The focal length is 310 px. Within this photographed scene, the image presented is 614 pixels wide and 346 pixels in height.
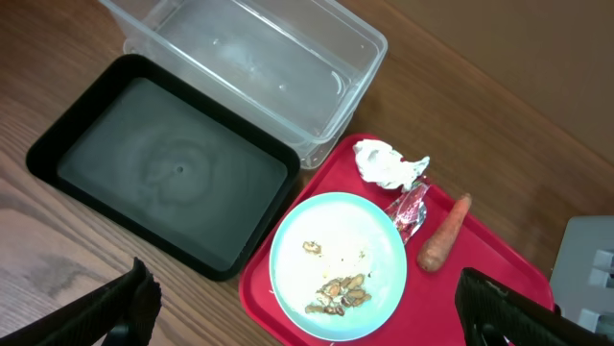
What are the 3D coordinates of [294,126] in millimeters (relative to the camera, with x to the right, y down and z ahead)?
(-15, -53, 349)

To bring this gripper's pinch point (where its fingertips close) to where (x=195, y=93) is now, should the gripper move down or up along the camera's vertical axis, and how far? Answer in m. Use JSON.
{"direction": "up", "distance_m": 0.140}

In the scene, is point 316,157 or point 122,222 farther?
point 316,157

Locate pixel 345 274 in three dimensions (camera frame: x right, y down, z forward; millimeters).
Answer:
(50, 132, 409)

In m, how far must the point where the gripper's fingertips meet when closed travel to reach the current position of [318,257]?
0.32

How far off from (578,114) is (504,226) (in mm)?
253

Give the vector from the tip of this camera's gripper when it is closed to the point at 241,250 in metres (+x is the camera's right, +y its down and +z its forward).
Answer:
(-0.084, 0.064, 0.303)

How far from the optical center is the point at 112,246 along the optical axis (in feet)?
1.21

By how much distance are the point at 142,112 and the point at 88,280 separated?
21.5 cm

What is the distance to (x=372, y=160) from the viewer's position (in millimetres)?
448

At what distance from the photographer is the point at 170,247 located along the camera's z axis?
1.252 ft

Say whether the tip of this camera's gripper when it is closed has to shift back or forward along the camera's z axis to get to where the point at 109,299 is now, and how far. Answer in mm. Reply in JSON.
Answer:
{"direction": "back", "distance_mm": 22}

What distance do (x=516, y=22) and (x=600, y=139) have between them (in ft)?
0.93

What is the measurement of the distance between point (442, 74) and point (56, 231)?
0.62 meters

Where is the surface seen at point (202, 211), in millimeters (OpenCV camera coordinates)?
(-135, 49, 401)

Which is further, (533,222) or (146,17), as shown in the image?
(533,222)

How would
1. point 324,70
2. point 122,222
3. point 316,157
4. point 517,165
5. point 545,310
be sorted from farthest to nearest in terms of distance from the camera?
point 517,165, point 324,70, point 316,157, point 122,222, point 545,310

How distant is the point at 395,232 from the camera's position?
1.396 ft

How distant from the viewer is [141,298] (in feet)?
0.28

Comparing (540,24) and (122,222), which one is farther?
(540,24)

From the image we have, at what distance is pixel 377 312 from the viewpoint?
0.41m

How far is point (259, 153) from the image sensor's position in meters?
0.44

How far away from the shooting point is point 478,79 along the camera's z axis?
0.57 meters

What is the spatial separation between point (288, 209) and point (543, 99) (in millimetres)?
504

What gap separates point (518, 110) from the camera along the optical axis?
570 millimetres

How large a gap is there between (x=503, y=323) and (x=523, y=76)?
610 mm

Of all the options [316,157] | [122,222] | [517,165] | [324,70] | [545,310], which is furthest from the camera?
[517,165]
